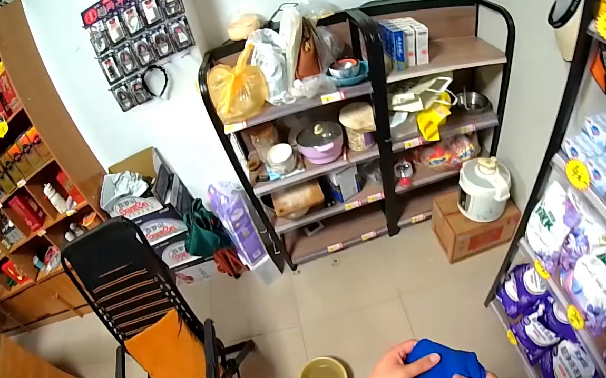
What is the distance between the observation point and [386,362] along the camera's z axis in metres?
0.436

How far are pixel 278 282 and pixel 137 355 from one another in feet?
3.369

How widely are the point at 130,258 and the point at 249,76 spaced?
86.6 centimetres

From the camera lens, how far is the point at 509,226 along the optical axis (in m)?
1.602

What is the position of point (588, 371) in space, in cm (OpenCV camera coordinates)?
(117.1, 80.2, 80.2)

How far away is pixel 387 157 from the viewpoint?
5.144ft

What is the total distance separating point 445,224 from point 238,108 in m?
1.270

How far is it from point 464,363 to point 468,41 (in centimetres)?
164.2

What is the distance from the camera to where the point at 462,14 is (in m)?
1.350

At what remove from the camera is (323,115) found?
1.534 m

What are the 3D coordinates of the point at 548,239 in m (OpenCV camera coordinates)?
(0.797, 0.161, 0.828)

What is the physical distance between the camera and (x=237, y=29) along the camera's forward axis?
131.0 cm

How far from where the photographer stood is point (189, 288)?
214.9 cm

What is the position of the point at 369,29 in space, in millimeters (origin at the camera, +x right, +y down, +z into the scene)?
(231, -642, 1163)

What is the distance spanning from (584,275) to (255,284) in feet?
6.024

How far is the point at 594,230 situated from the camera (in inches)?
26.30

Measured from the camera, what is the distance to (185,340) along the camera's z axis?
3.949 feet
